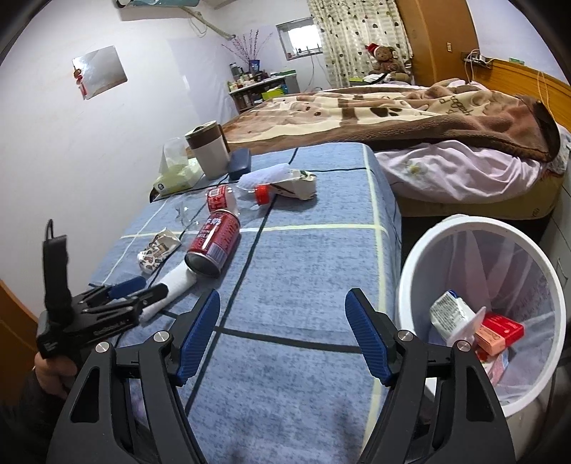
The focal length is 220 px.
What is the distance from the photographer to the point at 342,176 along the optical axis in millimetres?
356

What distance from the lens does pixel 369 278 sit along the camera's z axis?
0.675 feet

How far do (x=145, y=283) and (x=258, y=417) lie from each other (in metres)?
0.221

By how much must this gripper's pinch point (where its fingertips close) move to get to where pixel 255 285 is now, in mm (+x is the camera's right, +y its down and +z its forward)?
(-28, 18, 117)

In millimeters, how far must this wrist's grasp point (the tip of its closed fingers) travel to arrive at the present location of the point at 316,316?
84

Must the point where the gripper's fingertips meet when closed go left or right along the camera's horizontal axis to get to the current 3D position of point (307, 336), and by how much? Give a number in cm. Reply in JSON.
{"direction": "right", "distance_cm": 2.4}

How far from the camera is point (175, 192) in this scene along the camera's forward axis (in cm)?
54.2

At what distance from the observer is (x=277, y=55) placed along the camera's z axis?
200.8 centimetres

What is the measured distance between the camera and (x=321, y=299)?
0.208 m

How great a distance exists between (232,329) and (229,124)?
1.205m

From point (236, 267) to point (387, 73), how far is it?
2.552m

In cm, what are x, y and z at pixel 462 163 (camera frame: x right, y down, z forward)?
(48.7, -19.7, 41.0)

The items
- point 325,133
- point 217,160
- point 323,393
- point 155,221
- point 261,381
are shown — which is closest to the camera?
point 323,393

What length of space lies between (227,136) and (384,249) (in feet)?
3.060

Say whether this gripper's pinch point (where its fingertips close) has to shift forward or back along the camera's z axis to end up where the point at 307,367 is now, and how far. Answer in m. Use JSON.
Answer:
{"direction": "forward", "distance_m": 0.032}

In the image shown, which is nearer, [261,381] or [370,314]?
[370,314]

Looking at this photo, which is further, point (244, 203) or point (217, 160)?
point (217, 160)

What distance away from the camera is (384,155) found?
1.650ft

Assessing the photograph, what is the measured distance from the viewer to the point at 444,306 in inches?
7.58

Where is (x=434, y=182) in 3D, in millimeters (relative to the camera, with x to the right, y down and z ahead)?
(399, -142, 454)

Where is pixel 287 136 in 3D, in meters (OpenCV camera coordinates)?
(0.028, -0.372, 0.750)

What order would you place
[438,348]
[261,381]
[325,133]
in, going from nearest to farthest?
1. [438,348]
2. [261,381]
3. [325,133]

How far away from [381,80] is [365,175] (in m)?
2.176

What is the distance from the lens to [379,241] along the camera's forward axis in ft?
0.775

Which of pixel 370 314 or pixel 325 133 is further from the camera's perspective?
pixel 325 133

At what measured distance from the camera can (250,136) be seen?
0.871 m
